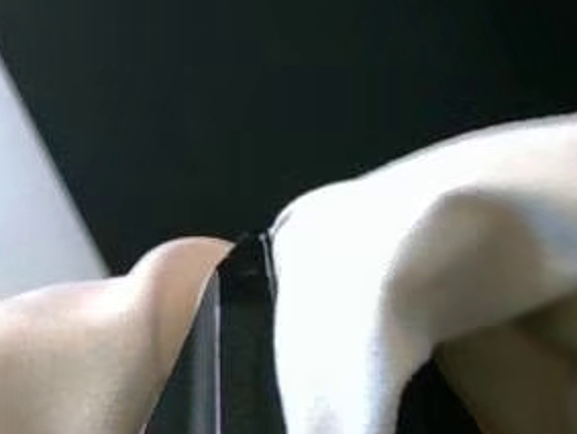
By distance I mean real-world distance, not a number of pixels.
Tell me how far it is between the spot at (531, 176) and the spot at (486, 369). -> The direct distance between the spot at (531, 176) and the spot at (486, 369) works out to 0.020 meters.
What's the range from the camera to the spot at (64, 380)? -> The spot at (64, 380) has a depth from the camera of 0.087 meters.
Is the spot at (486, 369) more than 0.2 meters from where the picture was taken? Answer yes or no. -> No.
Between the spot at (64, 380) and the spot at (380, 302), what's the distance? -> The spot at (64, 380) and the spot at (380, 302) are 0.038 meters apart.
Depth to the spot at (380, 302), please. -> The spot at (380, 302) appears at a camera distance of 0.067 meters.
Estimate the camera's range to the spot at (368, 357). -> The image puts the spot at (368, 357) at a depth of 0.065 meters.
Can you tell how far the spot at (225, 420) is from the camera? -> From the viewpoint of this photo, the spot at (225, 420) is 0.068 meters away.
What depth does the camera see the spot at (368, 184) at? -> In camera coordinates, the spot at (368, 184) has a depth of 0.081 meters.
